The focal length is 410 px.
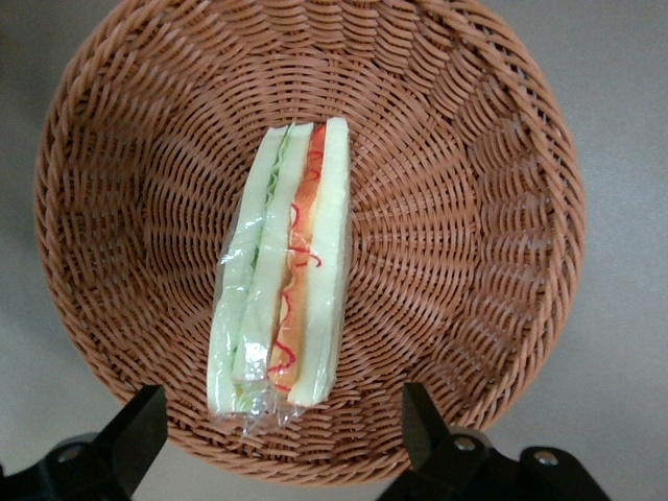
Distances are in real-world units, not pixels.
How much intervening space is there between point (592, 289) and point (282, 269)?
0.670ft

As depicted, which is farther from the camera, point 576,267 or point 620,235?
point 620,235

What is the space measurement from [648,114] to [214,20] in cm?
24.5

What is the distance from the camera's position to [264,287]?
0.556ft

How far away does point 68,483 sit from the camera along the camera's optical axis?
0.09 metres

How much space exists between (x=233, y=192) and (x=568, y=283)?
0.19 metres

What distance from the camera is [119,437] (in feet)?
0.37

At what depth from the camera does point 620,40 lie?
223 mm

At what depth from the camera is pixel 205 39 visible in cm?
21.5

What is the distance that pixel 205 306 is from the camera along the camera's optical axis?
27.2 centimetres

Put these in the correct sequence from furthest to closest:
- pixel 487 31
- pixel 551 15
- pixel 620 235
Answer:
pixel 620 235 > pixel 551 15 > pixel 487 31

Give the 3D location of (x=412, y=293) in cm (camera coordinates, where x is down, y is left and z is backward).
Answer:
(2.4, -4.7, -25.2)

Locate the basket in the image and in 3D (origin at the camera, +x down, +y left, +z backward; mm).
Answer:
(470, 209), at (-28, -79, -239)

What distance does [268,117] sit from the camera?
0.24 metres

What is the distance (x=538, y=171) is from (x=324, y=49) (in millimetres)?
134

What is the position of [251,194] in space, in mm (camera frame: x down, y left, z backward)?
(-30, 42, -198)

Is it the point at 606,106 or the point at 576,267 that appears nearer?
the point at 576,267

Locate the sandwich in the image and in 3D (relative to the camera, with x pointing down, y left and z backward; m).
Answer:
[284,303], at (0.020, 0.022, -0.169)

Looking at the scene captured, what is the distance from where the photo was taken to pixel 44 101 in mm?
266
